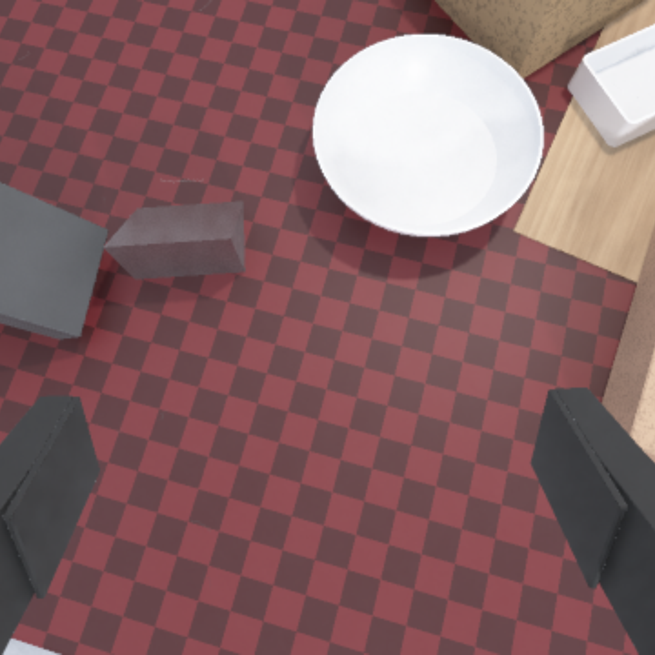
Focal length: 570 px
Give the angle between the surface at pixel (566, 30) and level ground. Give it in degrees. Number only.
90
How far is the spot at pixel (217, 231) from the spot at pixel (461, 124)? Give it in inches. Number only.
6.0
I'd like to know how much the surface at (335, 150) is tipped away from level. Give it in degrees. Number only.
50
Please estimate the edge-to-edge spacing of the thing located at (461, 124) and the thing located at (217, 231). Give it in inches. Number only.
1.9
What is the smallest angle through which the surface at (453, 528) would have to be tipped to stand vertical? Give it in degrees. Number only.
90
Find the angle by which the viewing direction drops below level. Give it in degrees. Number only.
75
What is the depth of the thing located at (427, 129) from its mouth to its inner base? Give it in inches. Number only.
1.0
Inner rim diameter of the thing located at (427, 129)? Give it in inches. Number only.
4.5
